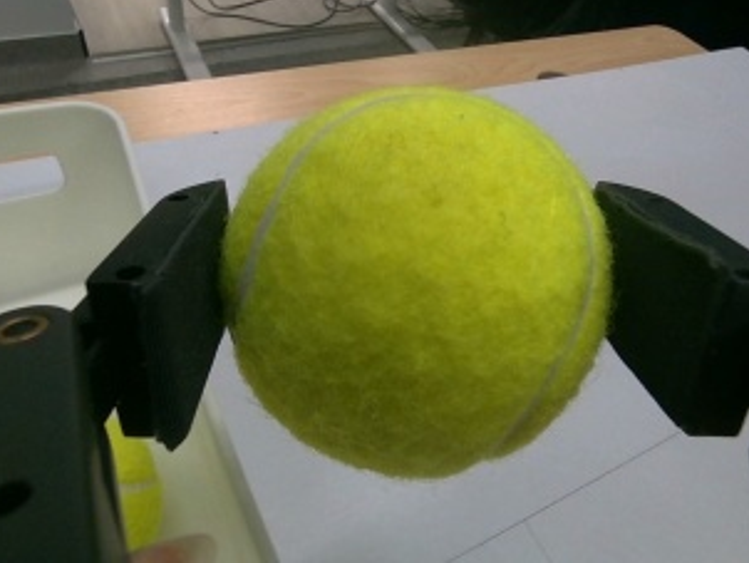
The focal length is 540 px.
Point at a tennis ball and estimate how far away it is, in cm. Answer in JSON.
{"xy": [415, 283], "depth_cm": 7.0}
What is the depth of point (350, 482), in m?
0.233
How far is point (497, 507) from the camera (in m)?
0.234
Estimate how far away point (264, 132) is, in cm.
38.6
